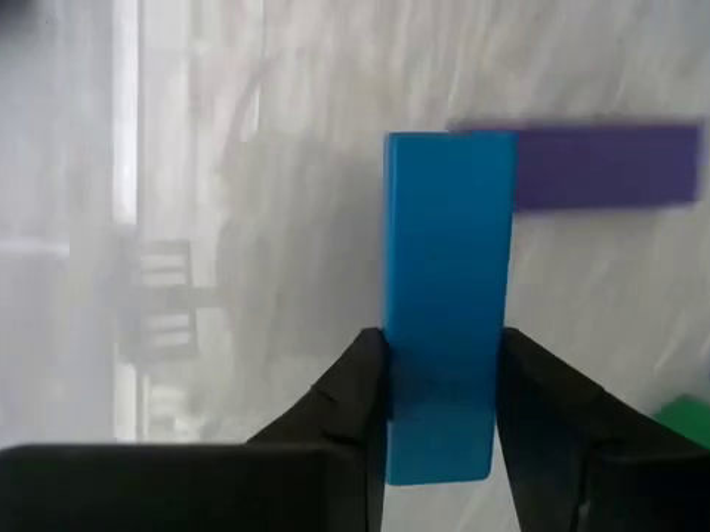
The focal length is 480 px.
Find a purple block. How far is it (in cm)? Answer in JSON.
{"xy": [610, 164], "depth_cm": 13.2}
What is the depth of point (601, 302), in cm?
15.6
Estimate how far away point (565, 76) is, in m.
0.141
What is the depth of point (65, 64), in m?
0.115
